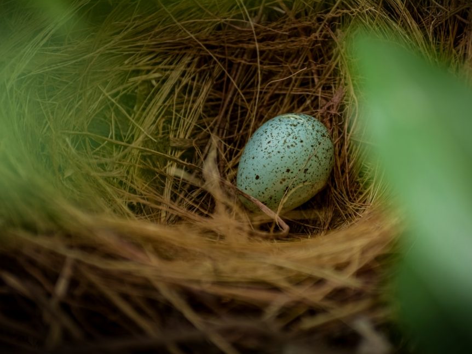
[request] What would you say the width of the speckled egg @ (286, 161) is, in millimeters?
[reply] about 21 mm
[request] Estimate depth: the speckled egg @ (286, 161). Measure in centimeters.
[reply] about 14.4 cm
